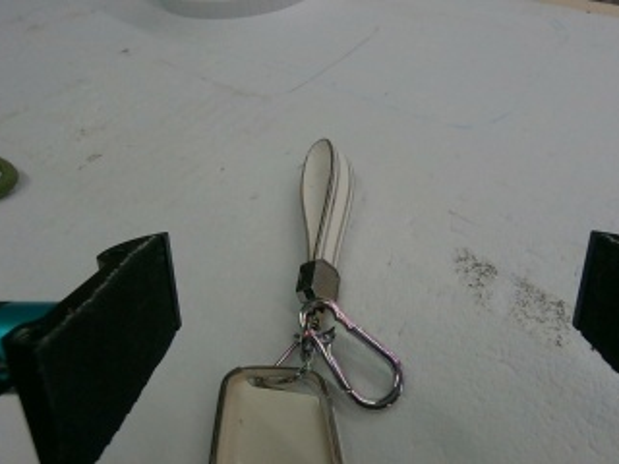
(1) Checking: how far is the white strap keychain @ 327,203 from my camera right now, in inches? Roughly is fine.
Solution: The depth is 7 inches.
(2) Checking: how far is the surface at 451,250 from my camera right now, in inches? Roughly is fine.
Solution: The depth is 7 inches.
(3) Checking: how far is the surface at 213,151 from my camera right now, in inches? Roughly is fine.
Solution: The depth is 10 inches.
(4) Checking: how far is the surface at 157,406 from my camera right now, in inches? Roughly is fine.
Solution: The depth is 6 inches.
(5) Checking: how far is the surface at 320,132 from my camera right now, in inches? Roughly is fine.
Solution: The depth is 10 inches.
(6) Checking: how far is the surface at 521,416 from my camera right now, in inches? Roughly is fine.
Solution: The depth is 5 inches.
